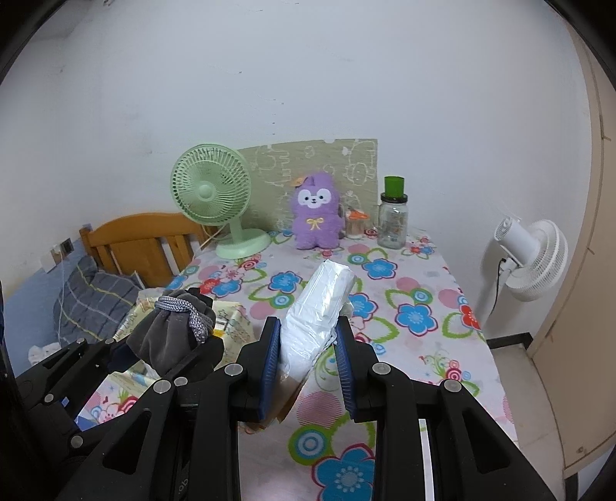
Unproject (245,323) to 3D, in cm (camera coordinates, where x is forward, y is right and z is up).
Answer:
(31.9, -8.6, -8.3)

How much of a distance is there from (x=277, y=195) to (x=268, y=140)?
17.9 cm

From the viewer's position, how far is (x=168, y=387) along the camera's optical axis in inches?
2.50

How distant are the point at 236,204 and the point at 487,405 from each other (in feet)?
2.081

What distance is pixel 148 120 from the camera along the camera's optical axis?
0.611 metres

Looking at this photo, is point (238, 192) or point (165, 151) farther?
point (165, 151)

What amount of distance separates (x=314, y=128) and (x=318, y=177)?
0.489ft

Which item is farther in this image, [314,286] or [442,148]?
[442,148]

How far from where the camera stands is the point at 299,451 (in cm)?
21.6

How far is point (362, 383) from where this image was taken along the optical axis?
0.238 ft

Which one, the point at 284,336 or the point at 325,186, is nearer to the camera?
the point at 284,336

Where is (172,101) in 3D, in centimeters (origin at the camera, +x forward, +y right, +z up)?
(57.3, -45.8, 55.7)

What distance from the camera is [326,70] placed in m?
0.502

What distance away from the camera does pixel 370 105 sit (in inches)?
21.44

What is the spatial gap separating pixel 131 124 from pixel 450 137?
1.128 meters

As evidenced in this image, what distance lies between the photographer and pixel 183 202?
1.758 ft

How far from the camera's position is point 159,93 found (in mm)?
555
